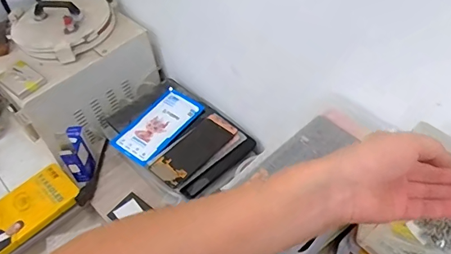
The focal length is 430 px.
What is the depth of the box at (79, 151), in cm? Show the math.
Endpoints: (66, 128), (86, 182)
Physical span ≈ 11.4 cm
Span in the image = sqrt((86 - 66)^2 + (182 - 128)^2) = 58 px
Depth = focal length * physical span / span in the image = 430 * 11.4 / 58 = 84.5 cm
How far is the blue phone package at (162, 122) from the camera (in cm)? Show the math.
Endpoints: (125, 155), (190, 97)
Physical span ≈ 17.5 cm
Span in the image = sqrt((190 - 125)^2 + (155 - 97)^2) = 87 px
Depth = focal length * physical span / span in the image = 430 * 17.5 / 87 = 86.5 cm
